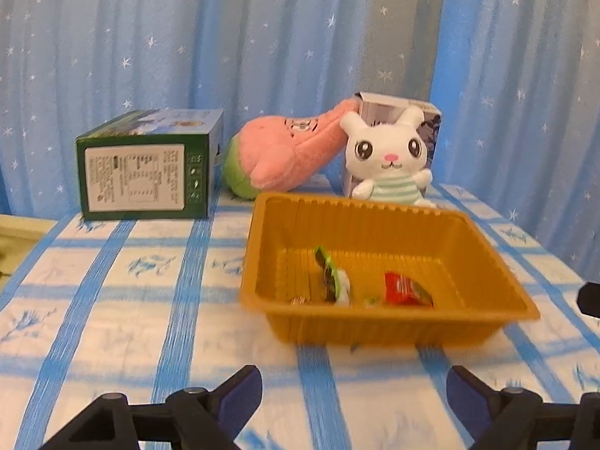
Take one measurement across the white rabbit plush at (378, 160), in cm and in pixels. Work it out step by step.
Real span ≈ 12.4 cm
Edge pixels: (346, 165), (427, 154)
Apparent span = √((427 − 346)² + (165 − 154)²) = 82 px
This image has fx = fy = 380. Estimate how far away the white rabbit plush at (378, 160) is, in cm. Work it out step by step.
Depth = focal length × real span ÷ apparent span = 380 × 12.4 ÷ 82 = 57.5 cm
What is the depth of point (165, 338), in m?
0.32
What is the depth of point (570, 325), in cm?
44.0
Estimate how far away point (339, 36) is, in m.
0.71
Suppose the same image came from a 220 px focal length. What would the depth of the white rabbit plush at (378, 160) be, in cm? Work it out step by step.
Depth = focal length × real span ÷ apparent span = 220 × 12.4 ÷ 82 = 33.3 cm
